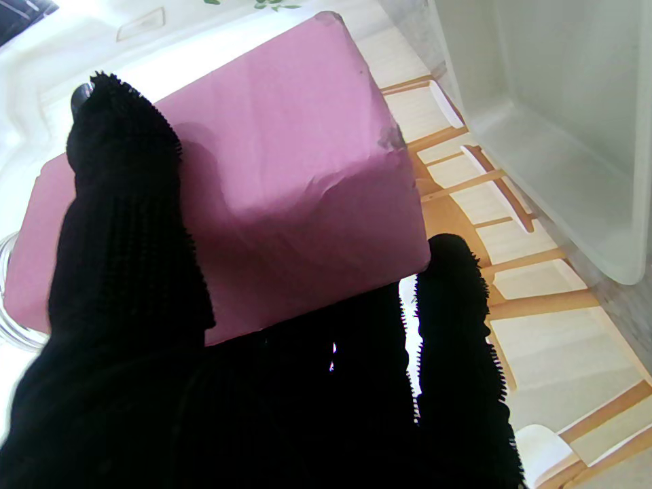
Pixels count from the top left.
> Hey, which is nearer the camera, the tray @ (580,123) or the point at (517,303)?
tray @ (580,123)
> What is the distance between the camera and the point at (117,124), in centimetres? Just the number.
7.7
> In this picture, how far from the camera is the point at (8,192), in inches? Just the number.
28.1
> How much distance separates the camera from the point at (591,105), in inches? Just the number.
9.5
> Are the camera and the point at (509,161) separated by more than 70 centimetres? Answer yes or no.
no
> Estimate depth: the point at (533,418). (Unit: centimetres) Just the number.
34.5
